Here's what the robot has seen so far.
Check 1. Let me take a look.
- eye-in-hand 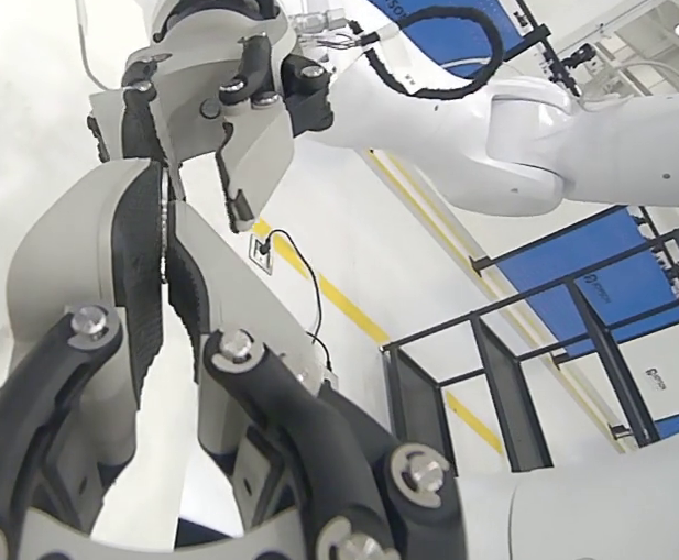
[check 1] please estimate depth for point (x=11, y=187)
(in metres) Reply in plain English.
It's roughly 0.29 m from the lens.
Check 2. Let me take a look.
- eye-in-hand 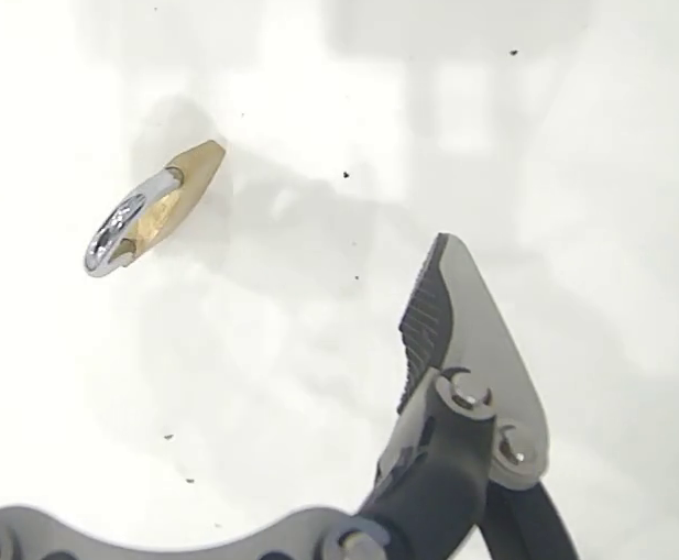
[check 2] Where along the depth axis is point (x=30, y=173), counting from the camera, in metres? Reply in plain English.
Depth: 0.20 m.
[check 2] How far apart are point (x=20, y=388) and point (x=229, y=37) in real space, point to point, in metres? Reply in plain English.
I'd say 0.20 m.
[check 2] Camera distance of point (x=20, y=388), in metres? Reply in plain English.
It's 0.24 m away.
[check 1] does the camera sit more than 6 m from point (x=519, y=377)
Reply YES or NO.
NO
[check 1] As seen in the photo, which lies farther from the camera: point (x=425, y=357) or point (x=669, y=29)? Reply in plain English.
Probably point (x=669, y=29).
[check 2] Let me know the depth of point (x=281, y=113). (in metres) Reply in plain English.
Around 0.18 m.
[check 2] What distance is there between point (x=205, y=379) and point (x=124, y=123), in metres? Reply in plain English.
They're about 0.11 m apart.
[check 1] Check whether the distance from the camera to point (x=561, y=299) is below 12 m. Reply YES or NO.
YES
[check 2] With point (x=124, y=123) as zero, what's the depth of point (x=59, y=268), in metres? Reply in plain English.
It's 0.03 m farther away.
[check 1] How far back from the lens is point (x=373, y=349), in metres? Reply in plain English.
Roughly 2.63 m.
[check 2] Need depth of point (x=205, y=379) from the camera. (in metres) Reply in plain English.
0.22 m.
